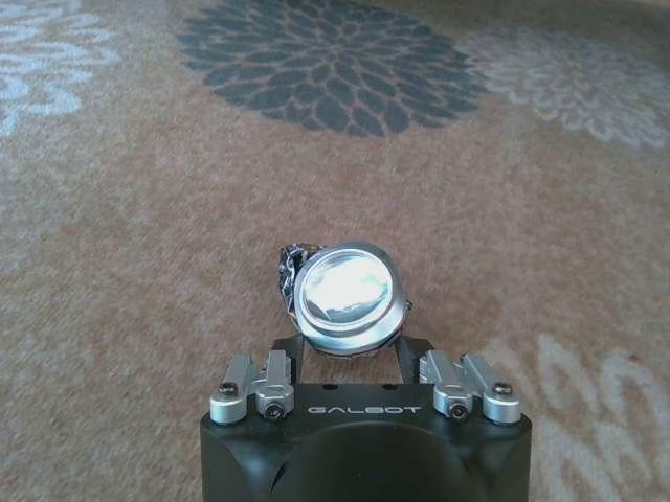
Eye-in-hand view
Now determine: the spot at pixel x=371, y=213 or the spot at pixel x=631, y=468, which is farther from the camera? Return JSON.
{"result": "spot at pixel x=371, y=213"}
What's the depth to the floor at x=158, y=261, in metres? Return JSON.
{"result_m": 0.267}
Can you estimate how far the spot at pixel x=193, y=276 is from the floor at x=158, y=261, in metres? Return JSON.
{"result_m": 0.026}
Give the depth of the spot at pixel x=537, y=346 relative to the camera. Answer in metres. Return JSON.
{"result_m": 0.263}
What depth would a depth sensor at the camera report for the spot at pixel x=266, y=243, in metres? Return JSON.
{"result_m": 0.291}
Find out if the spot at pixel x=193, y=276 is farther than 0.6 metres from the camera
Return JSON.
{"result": false}
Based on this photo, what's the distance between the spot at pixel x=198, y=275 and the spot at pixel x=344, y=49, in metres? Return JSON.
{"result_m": 0.385}
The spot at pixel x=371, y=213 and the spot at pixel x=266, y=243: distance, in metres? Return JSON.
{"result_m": 0.089}
